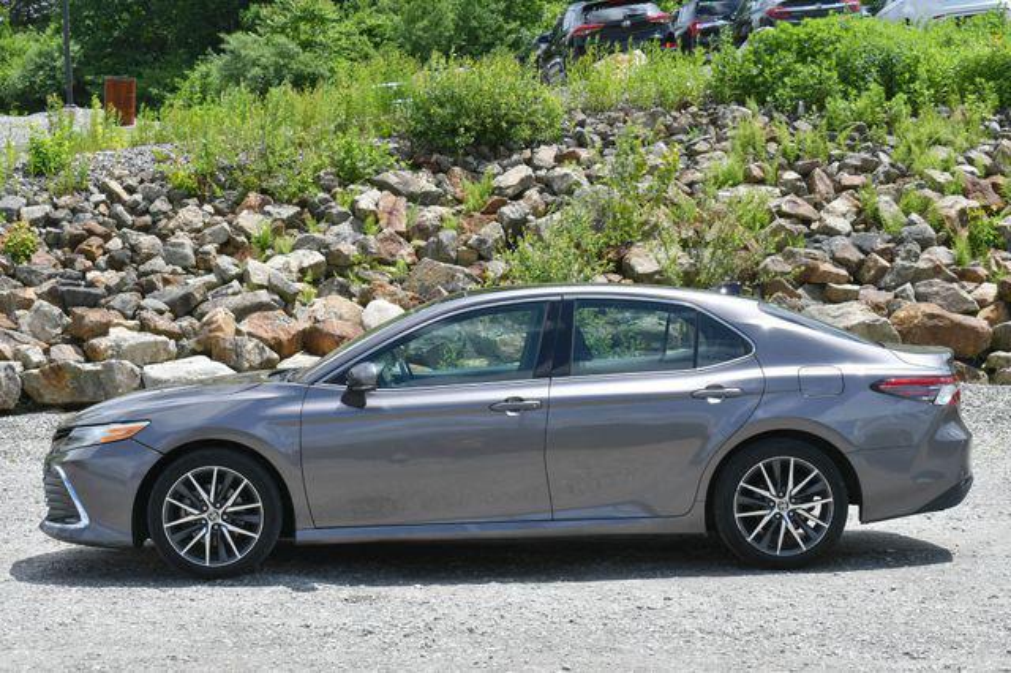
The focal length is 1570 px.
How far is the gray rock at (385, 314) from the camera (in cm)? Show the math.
Edges: (363, 327), (402, 307)
True size ≈ 38.7 cm
Size in pixels = √((402 - 363)² + (327 - 307)²) = 44 px
Depth = focal length · true size / size in pixels = 1570 · 38.7 / 44 = 1380.9 cm
